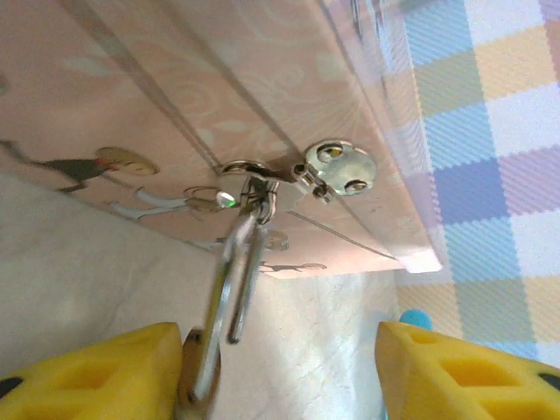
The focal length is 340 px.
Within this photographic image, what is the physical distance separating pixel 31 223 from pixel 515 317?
584mm

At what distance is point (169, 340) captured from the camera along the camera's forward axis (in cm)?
8.4

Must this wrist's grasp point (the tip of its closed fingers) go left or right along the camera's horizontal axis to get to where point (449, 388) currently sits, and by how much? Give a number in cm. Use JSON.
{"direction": "right", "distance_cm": 3.0}

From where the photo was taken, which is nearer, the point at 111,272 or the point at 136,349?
the point at 136,349

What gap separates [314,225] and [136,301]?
0.204ft

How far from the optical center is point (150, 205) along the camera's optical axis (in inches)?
3.91

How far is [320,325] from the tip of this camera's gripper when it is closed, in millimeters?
154

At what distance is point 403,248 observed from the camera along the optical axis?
0.12 metres

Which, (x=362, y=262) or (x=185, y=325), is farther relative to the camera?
(x=362, y=262)

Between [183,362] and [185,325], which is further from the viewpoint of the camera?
[185,325]

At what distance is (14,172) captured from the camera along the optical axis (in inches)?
3.31

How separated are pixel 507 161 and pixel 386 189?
0.52 meters

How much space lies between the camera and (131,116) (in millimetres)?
61

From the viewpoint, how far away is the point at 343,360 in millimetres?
265

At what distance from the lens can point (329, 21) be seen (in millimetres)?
43

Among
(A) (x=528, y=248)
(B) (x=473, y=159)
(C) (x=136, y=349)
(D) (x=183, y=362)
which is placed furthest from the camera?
(B) (x=473, y=159)

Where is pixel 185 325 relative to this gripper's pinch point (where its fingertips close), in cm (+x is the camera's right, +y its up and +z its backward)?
(-3.4, -0.7, -3.4)

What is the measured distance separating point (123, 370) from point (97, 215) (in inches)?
2.11

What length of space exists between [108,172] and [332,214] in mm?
59

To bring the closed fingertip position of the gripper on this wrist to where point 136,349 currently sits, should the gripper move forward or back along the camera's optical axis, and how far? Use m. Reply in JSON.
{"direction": "back", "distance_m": 0.019}

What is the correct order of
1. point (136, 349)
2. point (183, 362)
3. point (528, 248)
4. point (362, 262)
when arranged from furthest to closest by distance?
point (528, 248) → point (362, 262) → point (183, 362) → point (136, 349)

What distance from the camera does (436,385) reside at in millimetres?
61

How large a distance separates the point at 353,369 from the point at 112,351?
0.825 feet

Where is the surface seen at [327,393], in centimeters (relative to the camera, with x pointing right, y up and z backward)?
(3.5, -12.2, -22.9)

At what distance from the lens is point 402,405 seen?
0.08 m

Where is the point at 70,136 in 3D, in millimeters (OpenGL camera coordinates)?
(-41, 15, -68)

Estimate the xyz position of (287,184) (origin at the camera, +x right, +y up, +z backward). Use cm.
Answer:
(0.3, 0.6, -7.7)
